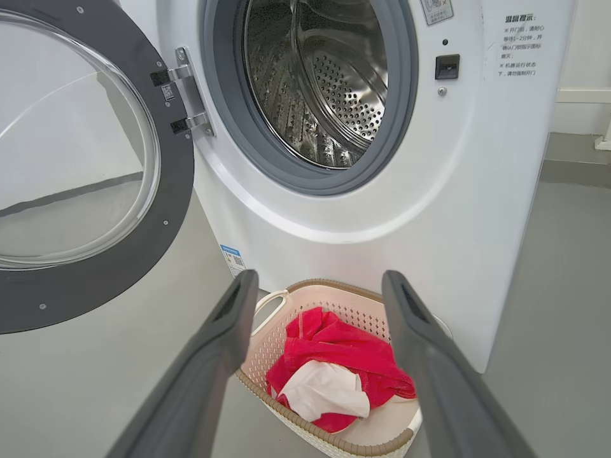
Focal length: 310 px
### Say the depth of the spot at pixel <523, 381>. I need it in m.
approximately 0.482 m

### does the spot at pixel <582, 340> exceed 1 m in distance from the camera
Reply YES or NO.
NO

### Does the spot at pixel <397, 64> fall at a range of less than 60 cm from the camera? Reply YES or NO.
YES

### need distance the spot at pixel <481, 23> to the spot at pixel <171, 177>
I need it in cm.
approximately 47.6 cm

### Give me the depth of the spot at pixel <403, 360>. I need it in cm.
approximately 8.4 cm

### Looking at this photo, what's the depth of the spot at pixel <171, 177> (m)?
approximately 0.548 m

